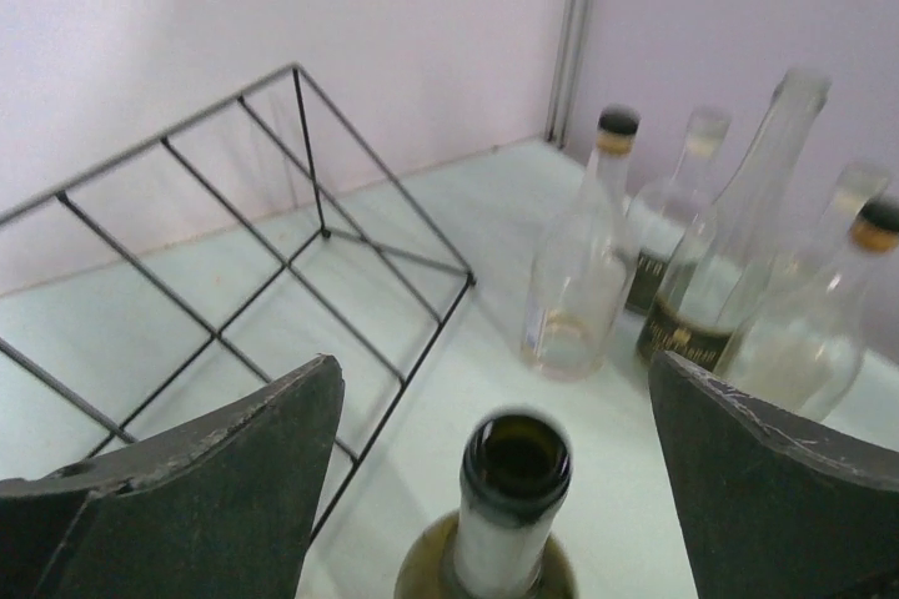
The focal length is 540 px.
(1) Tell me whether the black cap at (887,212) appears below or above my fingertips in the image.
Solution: above
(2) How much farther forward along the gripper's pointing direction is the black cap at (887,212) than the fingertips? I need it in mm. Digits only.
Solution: 161
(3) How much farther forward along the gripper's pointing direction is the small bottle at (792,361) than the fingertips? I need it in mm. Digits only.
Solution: 124
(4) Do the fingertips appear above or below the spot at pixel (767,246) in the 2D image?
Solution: below
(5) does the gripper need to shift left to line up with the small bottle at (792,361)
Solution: no
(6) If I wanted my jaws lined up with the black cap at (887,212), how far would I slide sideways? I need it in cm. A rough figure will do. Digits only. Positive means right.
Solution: +24
